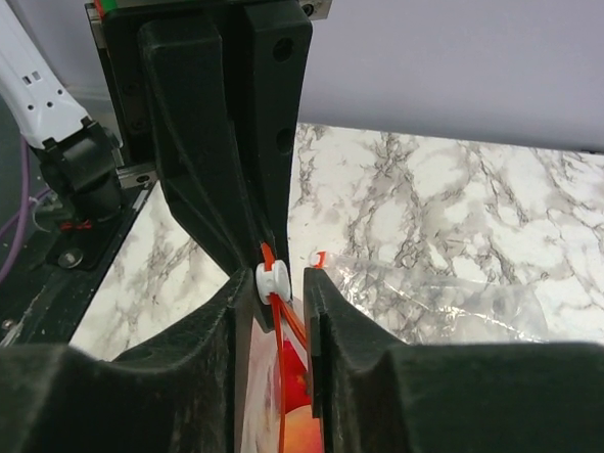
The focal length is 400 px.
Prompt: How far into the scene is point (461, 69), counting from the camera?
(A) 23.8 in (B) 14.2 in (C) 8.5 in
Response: A

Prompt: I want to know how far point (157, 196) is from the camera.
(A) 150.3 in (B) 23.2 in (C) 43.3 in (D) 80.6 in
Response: B

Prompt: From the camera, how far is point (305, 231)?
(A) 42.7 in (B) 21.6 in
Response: B

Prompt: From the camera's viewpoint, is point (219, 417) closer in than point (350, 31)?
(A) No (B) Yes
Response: B

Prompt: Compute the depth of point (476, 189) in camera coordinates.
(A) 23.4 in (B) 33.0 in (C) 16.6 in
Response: A

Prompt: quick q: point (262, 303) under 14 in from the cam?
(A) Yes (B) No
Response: A

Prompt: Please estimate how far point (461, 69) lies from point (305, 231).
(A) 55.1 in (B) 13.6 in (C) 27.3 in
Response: B

